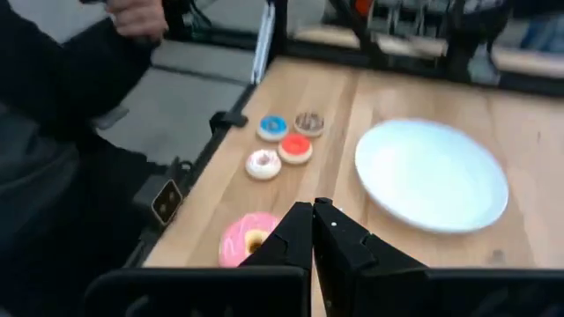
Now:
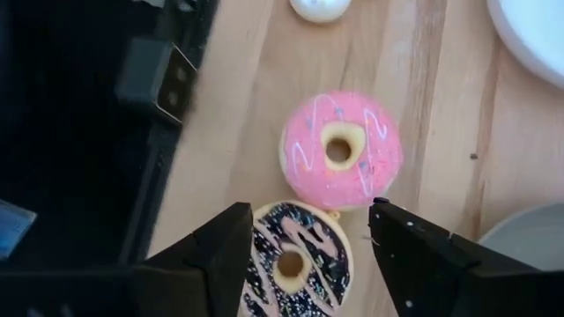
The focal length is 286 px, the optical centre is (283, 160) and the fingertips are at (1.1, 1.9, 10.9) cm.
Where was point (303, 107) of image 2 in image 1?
[238, 220]
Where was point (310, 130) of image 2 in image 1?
[239, 233]
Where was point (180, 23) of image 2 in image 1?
[180, 174]
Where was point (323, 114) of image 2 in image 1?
[248, 224]
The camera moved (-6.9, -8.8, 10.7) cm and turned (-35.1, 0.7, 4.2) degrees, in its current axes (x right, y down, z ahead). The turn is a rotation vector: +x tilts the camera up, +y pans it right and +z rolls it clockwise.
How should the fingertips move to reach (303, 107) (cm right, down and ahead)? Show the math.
Match in image 1: (238, 220)
Lens distortion: small
With the camera's turn undone = (238, 220) rotated by (35.1, -0.7, -4.2) degrees = (229, 41)
Shift in x = 229 - 303 = -74 px
Pixels from centre = 229 - 283 = -54 px
Depth = (focal length × move right - pixels from centre × move ahead) / shift = (286 × (-6.9) - (-54) × 10.7) / (-74) = (-1973.4 - (-577.8)) / (-74) = -1395.6 / (-74) = 18.9 cm
Right of the camera = (x - centre x) × depth / focal length = (303 - 283) × 18.9 / 286 = 1.3 cm
Down from the camera = (y - centre y) × depth / focal length = (107 - 160) × 18.9 / 286 = -3.5 cm
Offset = (right, down, depth) - fingertips = (1.3, -3.5, 18.9) - (1.1, 1.9, 10.9) = (0.2, -5.4, 8.0) cm
Between the fingers? no
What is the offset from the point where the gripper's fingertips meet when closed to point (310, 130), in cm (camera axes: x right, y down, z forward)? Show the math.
Match in image 1: (239, 233)
Lens distortion: small
With the camera's turn undone = (239, 233) rotated by (35.1, -0.7, -4.2) degrees = (233, 55)
Shift in x = 233 - 310 = -77 px
Pixels from centre = 233 - 283 = -50 px
Depth = (focal length × move right - pixels from centre × move ahead) / shift = (286 × (-6.9) - (-50) × 10.7) / (-77) = (-1973.4 - (-535)) / (-77) = -1438.4 / (-77) = 18.7 cm
Right of the camera = (x - centre x) × depth / focal length = (310 - 283) × 18.7 / 286 = 1.8 cm
Down from the camera = (y - centre y) × depth / focal length = (130 - 160) × 18.7 / 286 = -2.0 cm
Offset = (right, down, depth) - fingertips = (1.8, -2.0, 18.7) - (1.1, 1.9, 10.9) = (0.7, -3.9, 7.8) cm
Between the fingers? no
